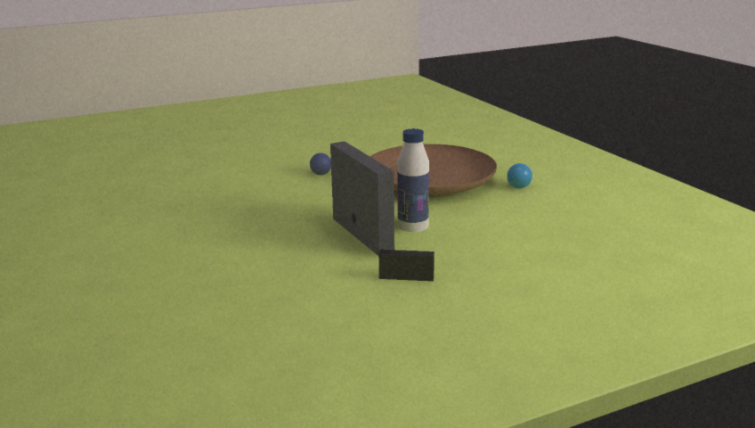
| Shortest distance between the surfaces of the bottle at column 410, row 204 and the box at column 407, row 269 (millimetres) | 141 mm |
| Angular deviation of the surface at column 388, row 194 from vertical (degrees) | 0 degrees |
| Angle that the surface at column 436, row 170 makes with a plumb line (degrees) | 90 degrees |
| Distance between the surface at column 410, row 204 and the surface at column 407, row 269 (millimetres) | 159 mm |
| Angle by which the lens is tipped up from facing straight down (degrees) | 67 degrees |
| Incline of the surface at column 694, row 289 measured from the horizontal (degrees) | 0 degrees |
